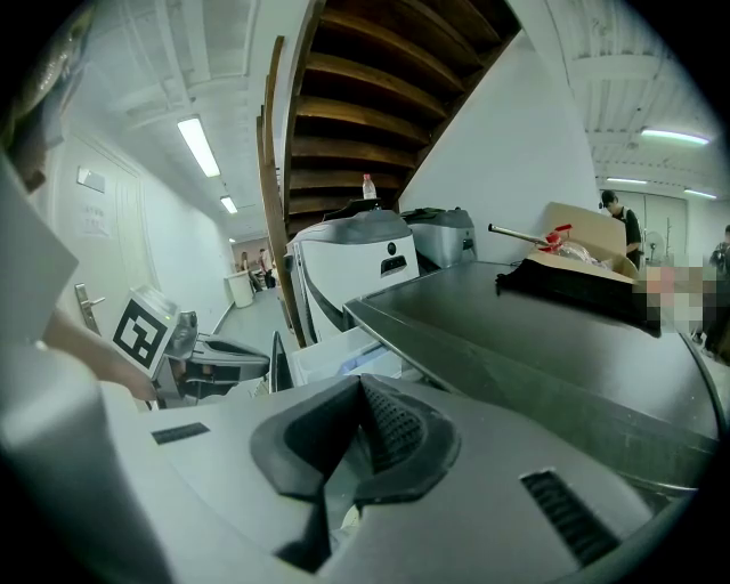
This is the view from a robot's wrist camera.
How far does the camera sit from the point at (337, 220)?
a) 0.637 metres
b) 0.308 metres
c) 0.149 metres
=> a
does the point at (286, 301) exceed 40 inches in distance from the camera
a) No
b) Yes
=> b
